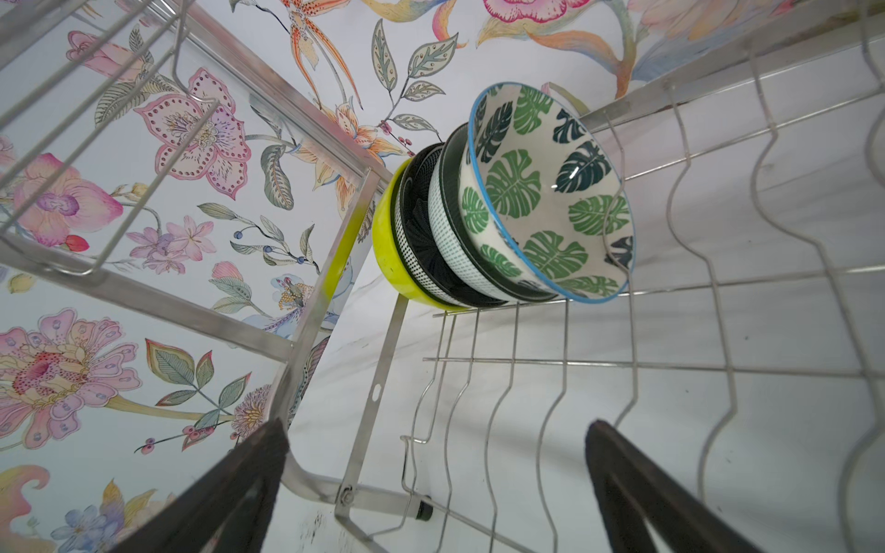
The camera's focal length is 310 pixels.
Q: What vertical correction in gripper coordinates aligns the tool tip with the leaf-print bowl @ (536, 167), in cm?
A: The gripper should go 4.6 cm up.
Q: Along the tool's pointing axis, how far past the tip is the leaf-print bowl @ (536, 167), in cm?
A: The leaf-print bowl @ (536, 167) is 15.8 cm ahead.
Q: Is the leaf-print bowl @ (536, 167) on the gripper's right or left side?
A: I'm going with right.
